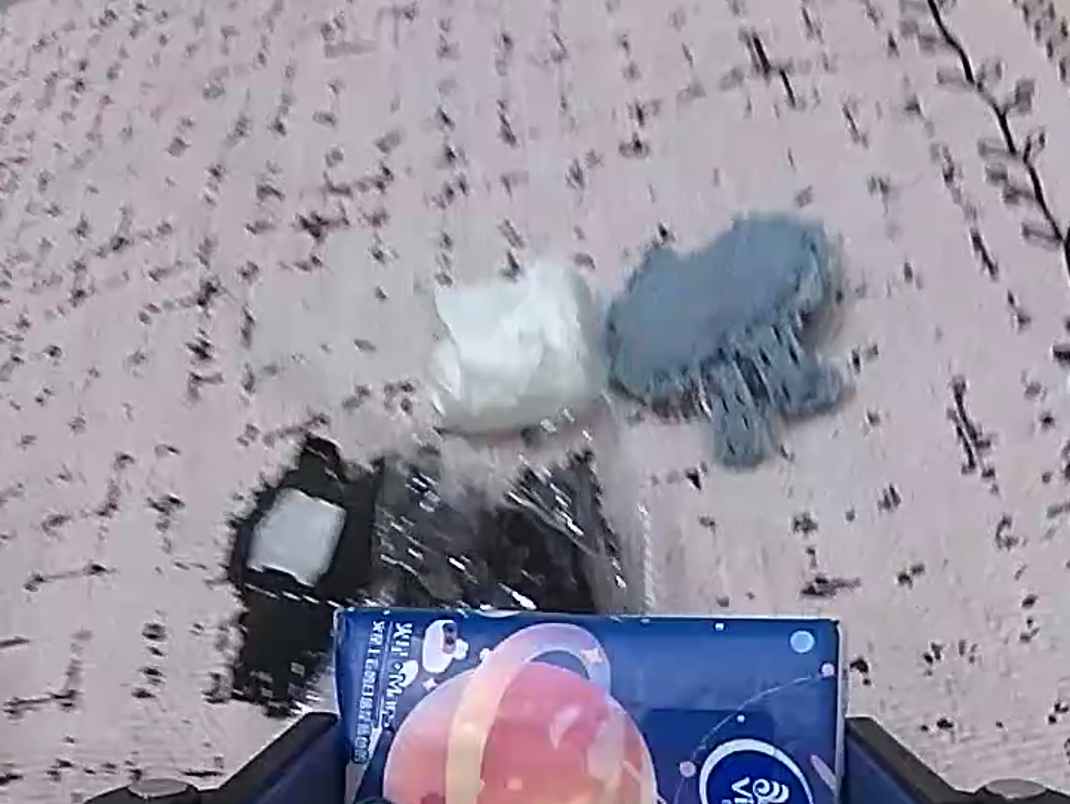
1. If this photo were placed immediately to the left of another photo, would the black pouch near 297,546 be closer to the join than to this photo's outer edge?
no
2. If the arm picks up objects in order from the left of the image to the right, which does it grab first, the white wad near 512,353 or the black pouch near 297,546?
the black pouch
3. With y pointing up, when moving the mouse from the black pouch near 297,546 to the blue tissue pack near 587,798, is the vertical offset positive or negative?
negative
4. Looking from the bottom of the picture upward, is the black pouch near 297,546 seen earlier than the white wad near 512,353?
yes
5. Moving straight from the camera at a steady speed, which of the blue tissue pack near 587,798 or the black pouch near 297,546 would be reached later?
the black pouch
